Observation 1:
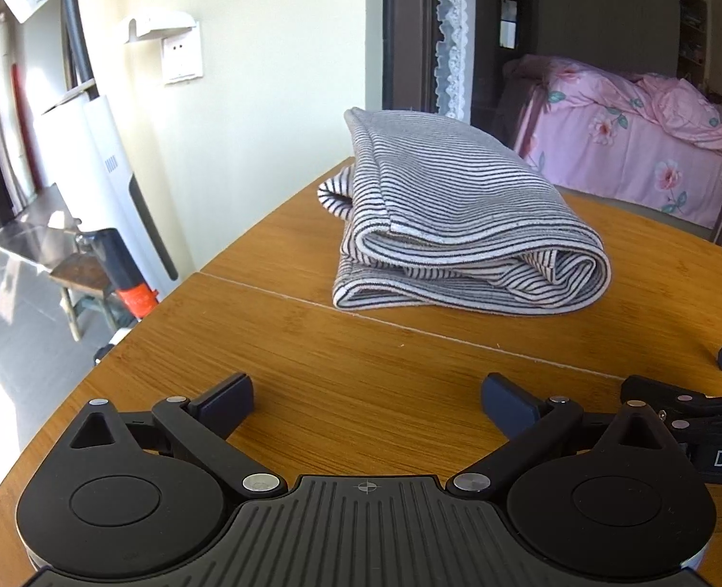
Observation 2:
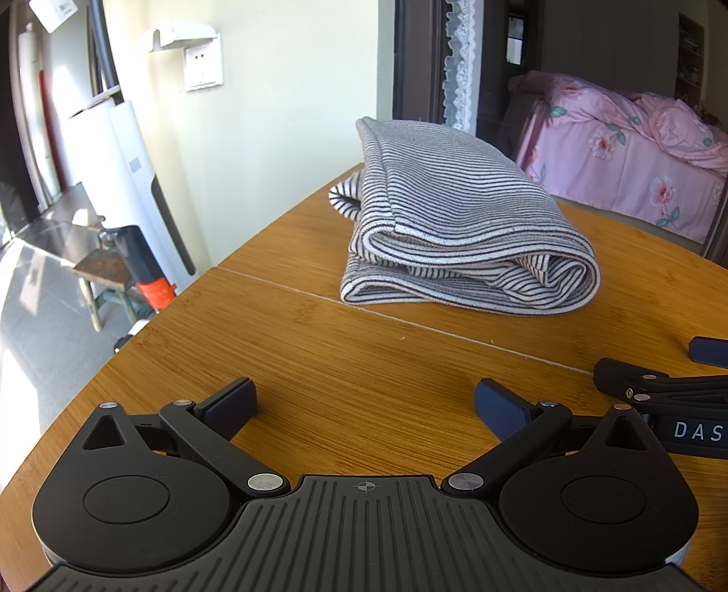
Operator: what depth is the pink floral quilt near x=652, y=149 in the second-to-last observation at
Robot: 81.2 centimetres
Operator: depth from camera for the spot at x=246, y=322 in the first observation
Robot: 19.5 centimetres
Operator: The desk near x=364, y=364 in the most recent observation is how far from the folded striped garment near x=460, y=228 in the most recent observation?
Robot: 9.2 centimetres
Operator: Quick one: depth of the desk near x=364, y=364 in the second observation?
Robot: 17.2 centimetres
